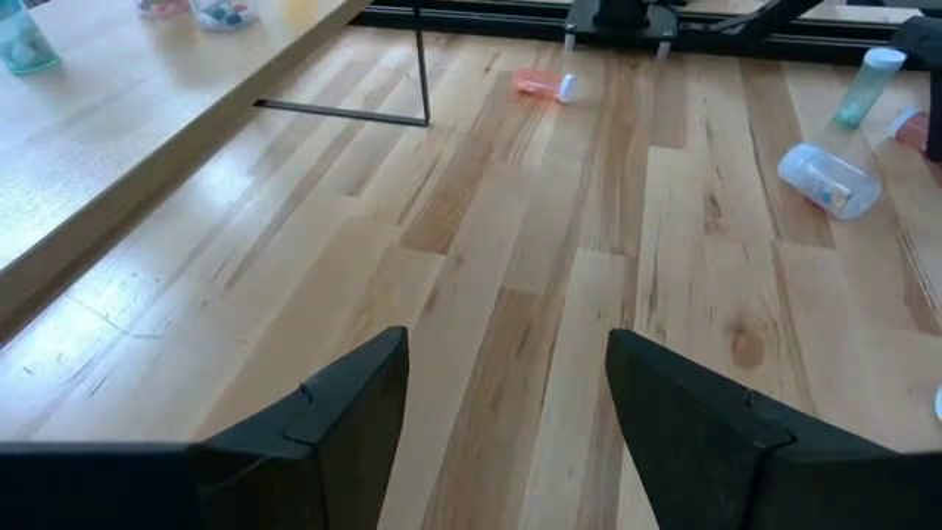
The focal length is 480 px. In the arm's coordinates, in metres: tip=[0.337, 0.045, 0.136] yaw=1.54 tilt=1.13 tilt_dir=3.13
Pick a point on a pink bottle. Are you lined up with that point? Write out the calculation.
Pink bottle: at (551, 86)
Spot straight below the gripper: below the picture
Gap right in the picture ≈ 0.060 m
Gap up in the picture ≈ 0.405 m
Picture right, in the arm's axes = (cos(yaw), sin(yaw)) = (cos(1.54), sin(1.54)) = (0.031, 1.000)
Picture up, in the arm's axes = (-sin(yaw), cos(yaw)) = (-1.000, 0.031)
Move = gap right × picture right + gap up × picture up = 0.060 × (0.031, 1.000) + 0.405 × (-1.000, 0.031) = (-0.403, 0.073) m
Goal = tip + move = (0.337, 0.045) + (-0.403, 0.073) = (-0.066, 0.118) m
Length of the move = √((-0.403)² + 0.073²) = 0.410 m
Lined up (within 0.02 m)? 0.410 ≥ 0.02, so no
